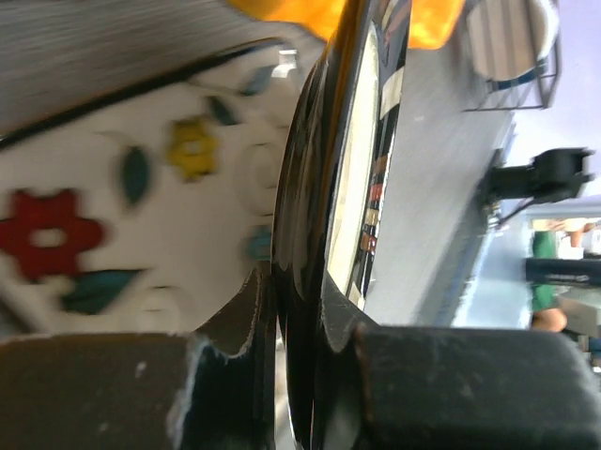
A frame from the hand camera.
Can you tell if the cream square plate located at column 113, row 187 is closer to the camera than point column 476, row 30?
Yes
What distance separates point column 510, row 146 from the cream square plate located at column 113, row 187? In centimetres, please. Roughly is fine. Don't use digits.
Ninety-three centimetres
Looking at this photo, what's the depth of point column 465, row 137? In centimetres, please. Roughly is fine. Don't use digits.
Sixty centimetres
